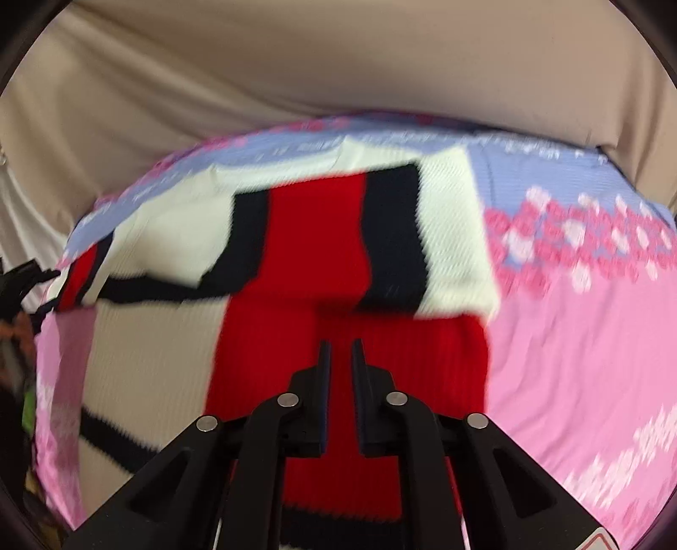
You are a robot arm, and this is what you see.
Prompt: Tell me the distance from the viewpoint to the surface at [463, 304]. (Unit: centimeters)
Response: 16.8

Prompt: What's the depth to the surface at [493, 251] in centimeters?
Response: 21.6

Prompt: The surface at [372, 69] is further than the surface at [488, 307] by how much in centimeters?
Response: 8.1

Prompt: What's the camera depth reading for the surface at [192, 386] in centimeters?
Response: 18.2

